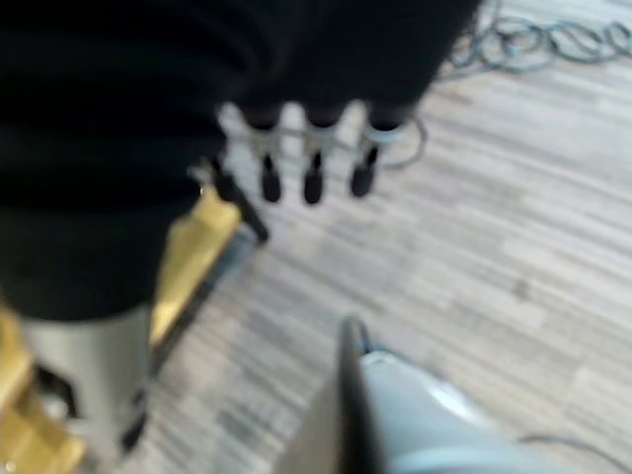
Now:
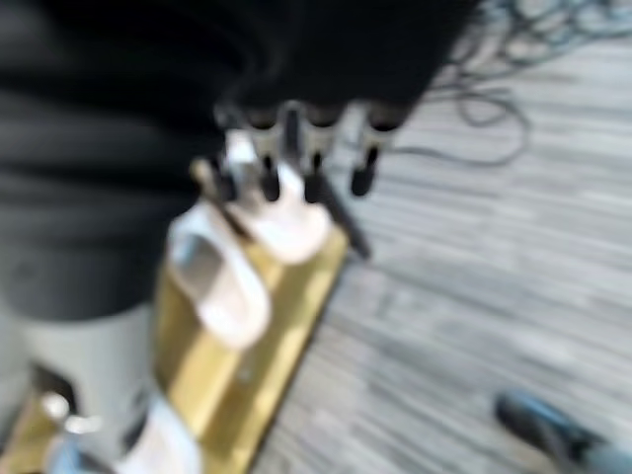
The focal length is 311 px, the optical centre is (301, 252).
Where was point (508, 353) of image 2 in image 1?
[375, 343]
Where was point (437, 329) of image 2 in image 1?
[318, 317]
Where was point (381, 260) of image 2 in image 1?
[278, 243]
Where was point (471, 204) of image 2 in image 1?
[366, 201]
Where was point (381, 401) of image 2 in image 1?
[254, 387]
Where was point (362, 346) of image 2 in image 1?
[244, 330]
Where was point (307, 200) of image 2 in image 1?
on the gripper
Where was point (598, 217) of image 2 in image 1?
[467, 227]
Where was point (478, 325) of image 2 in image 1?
[354, 315]
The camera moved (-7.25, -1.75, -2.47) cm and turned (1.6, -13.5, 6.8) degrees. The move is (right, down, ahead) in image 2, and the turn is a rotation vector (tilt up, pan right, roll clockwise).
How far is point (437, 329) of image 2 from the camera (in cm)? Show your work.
Same point in image 1: (318, 317)
Lens distortion: small
Corrected for the turn = (318, 317) rotated by (-1.6, 13.5, -6.8) degrees = (403, 322)
Disparity in x = 403 - 437 = -34 px
Pixels from centre = 403 - 301 = 102 px
Depth = (focal length * move right - pixels from centre * move ahead) / disparity = (311 * (-7.25) - 102 * (-2.47)) / (-34) = (-2254.75 - (-251.94)) / (-34) = -2002.81 / (-34) = 58.9 cm
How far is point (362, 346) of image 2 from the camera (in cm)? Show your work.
Same point in image 1: (244, 330)
Lens distortion: small
Corrected for the turn = (244, 330) rotated by (-1.6, 13.5, -6.8) degrees = (328, 340)
Disparity in x = 328 - 362 = -34 px
Pixels from centre = 328 - 301 = 27 px
Depth = (focal length * move right - pixels from centre * move ahead) / disparity = (311 * (-7.25) - 27 * (-2.47)) / (-34) = (-2254.75 - (-66.69)) / (-34) = -2188.06 / (-34) = 64.4 cm
